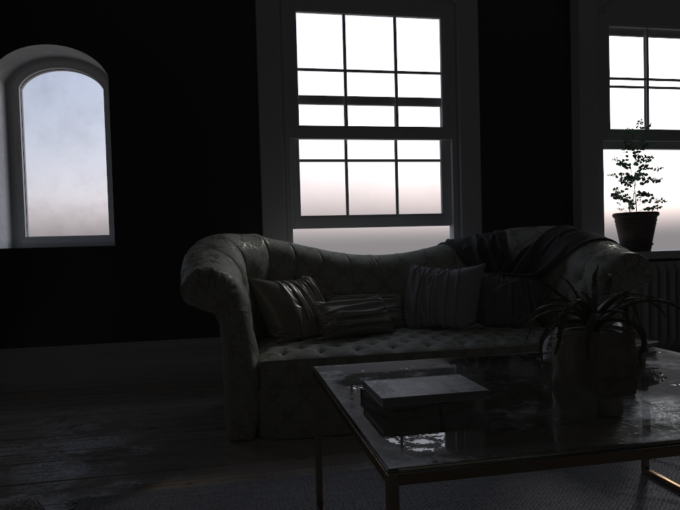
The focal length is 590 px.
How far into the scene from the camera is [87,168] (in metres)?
4.83

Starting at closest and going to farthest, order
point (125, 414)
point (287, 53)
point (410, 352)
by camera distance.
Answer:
point (410, 352) → point (125, 414) → point (287, 53)

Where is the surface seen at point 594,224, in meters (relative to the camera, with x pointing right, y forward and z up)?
(2.23, 5.17, 0.37)

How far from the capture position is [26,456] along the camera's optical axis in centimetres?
300

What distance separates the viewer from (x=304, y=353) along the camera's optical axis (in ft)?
10.7

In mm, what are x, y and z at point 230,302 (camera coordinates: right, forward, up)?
(-576, 3103, -188)

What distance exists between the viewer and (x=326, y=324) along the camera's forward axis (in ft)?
12.0

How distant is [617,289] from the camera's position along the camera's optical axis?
11.5 feet

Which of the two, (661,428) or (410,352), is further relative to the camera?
(410,352)

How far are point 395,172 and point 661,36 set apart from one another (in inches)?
109

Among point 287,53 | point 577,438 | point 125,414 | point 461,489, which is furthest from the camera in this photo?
point 287,53

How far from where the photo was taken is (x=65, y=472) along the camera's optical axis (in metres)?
2.77

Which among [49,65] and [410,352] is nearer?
[410,352]

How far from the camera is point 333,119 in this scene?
4.78 meters

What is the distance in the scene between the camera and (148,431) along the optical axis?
3373 mm

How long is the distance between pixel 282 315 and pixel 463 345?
1.11 metres

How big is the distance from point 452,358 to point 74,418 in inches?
101

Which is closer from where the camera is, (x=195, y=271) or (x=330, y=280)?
(x=195, y=271)

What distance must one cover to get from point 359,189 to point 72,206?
7.75 feet

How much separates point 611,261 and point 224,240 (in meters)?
2.37

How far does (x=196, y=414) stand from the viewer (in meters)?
3.70

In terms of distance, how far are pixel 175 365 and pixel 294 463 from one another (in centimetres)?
215

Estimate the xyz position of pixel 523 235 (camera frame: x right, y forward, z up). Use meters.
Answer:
(1.34, 4.28, 0.23)
